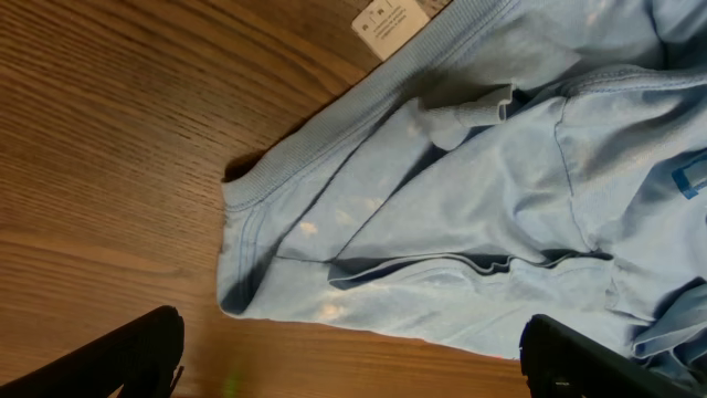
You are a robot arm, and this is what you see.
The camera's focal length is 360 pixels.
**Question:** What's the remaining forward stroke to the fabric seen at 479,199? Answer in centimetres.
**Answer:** 12 centimetres more.

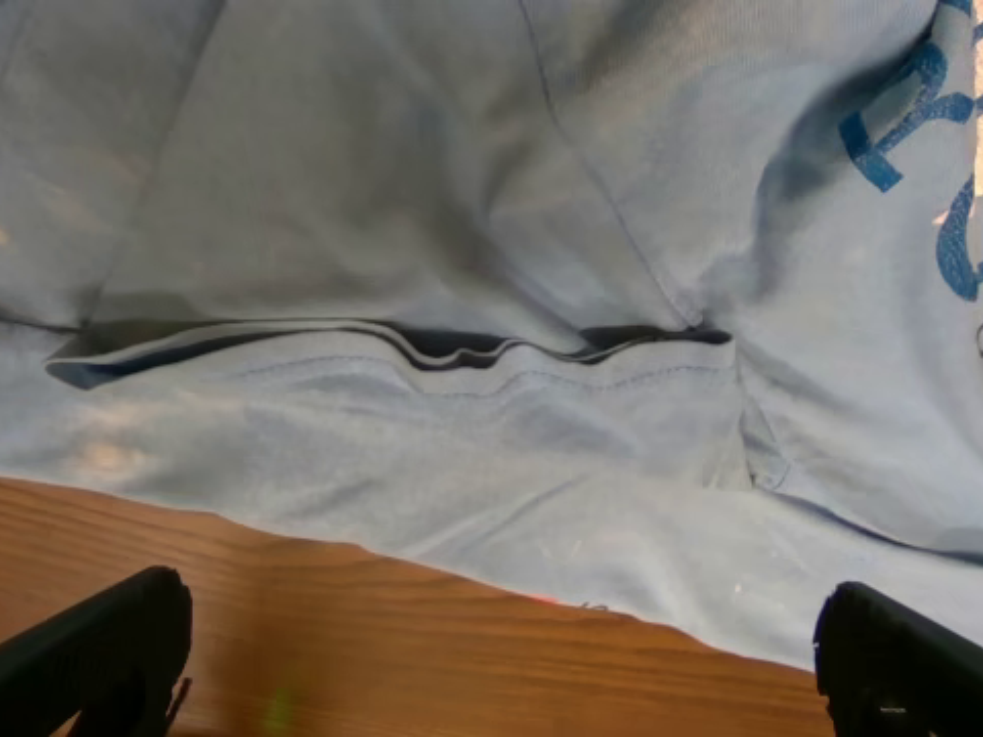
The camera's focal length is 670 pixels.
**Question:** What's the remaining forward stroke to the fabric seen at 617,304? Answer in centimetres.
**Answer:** 12 centimetres more.

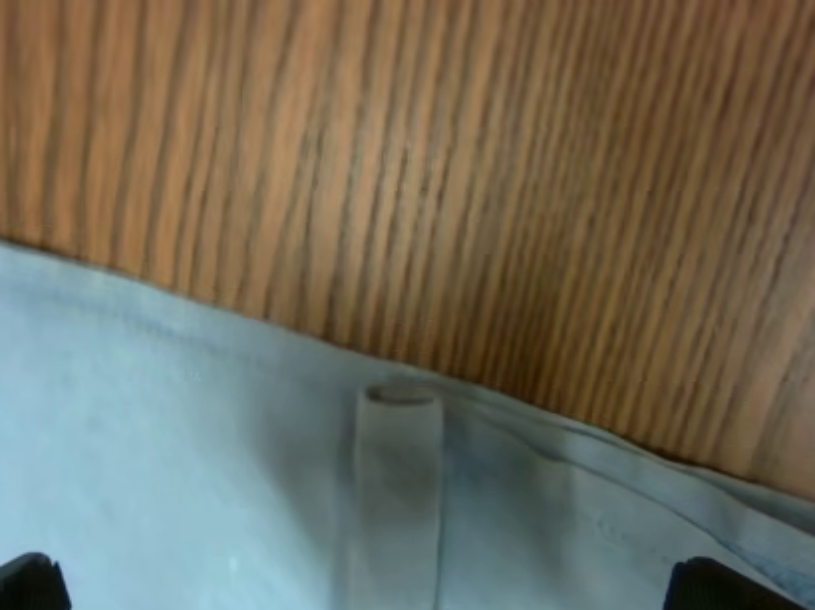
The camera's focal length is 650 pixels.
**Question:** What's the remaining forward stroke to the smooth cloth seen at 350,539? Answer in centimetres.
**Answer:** 5 centimetres more.

